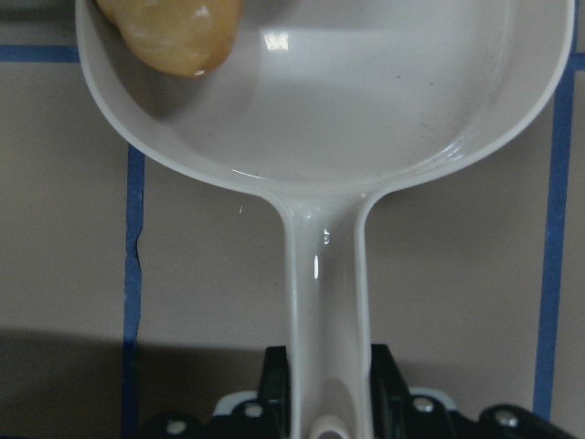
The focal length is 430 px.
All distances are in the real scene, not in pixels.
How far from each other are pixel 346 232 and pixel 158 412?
176mm

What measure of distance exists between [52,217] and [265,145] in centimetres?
13.7

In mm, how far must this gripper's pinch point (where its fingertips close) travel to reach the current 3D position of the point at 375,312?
91

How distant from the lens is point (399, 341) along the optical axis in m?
0.243

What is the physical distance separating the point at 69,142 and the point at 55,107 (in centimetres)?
2.2

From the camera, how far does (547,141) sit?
23.4 centimetres

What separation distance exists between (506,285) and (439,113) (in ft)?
0.339

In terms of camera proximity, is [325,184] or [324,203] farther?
[325,184]

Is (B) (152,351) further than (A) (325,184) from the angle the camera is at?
Yes

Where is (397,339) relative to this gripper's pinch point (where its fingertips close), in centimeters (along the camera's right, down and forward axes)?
(4.7, 1.1, 8.3)

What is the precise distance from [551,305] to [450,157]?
0.105m

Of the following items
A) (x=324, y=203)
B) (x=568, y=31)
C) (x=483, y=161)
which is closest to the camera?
(x=324, y=203)

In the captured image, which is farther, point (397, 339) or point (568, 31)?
point (397, 339)

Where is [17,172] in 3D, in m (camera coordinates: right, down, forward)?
(-0.167, -0.028, 0.256)

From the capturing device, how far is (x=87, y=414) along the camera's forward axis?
25.9 cm

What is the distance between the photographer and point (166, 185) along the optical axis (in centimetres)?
25.0

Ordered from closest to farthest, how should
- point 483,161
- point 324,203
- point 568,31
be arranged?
point 324,203 < point 568,31 < point 483,161

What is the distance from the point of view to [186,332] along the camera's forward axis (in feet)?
0.828

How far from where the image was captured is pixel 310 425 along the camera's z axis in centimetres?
14.4

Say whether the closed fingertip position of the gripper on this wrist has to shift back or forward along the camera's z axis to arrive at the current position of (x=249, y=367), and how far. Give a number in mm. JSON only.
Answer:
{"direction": "forward", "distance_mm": 90}

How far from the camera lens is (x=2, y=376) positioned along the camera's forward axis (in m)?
0.261

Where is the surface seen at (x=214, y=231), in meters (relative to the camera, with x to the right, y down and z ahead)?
(-0.047, 0.007, 0.249)

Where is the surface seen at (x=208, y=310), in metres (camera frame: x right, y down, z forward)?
(-0.050, 0.054, 0.251)

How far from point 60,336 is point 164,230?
92 millimetres

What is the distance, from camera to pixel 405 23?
227mm

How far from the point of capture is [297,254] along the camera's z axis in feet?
0.517

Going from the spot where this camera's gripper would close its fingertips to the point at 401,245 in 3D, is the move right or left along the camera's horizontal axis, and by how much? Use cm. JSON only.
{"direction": "right", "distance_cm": 4.9}
